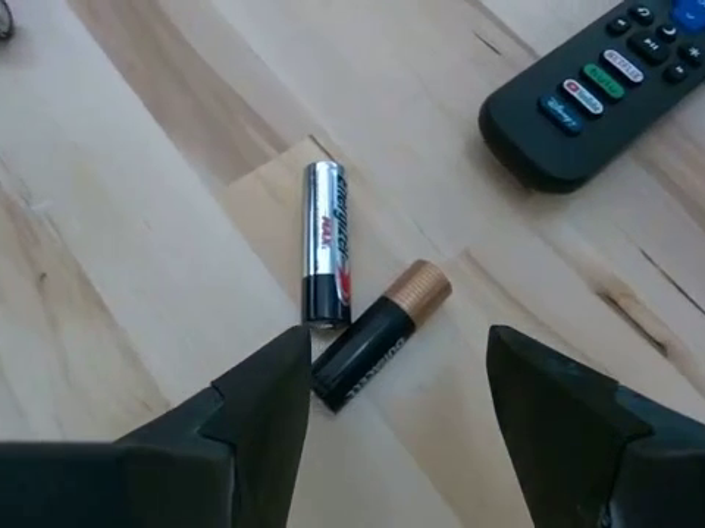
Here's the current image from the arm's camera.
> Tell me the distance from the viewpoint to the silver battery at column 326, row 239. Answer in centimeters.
13.8
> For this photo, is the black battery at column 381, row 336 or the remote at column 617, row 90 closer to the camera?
black battery
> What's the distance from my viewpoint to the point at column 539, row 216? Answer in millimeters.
157
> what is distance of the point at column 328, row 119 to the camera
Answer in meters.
0.165
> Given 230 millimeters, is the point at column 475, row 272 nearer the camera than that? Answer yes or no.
yes
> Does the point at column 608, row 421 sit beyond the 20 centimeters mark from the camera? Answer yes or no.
no
